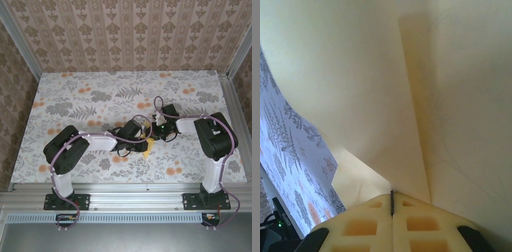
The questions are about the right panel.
camera-to-paper located at (378, 79) distance (mm): 73
measured depth of point (336, 210) (mm): 169
point (282, 223) distance to camera (mm): 443
point (291, 219) depth from viewpoint (mm): 414
